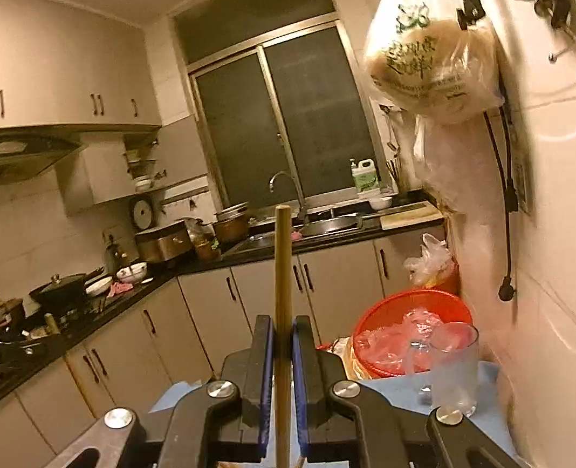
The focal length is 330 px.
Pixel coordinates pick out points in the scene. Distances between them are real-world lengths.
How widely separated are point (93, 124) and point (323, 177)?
142.9 cm

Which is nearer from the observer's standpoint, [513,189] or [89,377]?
[513,189]

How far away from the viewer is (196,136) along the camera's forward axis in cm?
211.4

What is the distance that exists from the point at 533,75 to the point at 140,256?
6.318 ft

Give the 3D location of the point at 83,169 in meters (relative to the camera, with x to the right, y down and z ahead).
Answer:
(-1.104, -0.356, 1.530)

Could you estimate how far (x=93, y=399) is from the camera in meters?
1.035

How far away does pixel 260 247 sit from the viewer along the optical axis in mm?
1734

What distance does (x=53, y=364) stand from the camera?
91.3 cm

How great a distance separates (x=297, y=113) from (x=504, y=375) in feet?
6.057

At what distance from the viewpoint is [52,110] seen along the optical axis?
122.4cm

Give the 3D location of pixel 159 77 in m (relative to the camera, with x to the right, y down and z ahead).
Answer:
(-0.917, -1.130, 2.069)

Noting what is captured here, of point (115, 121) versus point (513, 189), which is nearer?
point (513, 189)

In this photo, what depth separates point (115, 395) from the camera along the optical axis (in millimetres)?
1151

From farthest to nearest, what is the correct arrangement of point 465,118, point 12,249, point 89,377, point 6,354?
point 12,249
point 89,377
point 465,118
point 6,354

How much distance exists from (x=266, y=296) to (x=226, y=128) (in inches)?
46.80

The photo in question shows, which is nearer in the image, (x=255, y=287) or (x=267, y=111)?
(x=255, y=287)

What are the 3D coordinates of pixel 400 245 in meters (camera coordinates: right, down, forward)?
(0.504, 0.052, 1.421)

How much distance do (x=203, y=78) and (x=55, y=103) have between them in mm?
1114

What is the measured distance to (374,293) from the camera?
1516 millimetres

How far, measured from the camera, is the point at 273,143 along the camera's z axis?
2.110 m

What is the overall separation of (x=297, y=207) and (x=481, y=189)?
162.2 cm

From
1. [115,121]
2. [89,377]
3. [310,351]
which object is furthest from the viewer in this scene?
[115,121]

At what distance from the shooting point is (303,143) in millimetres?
2072
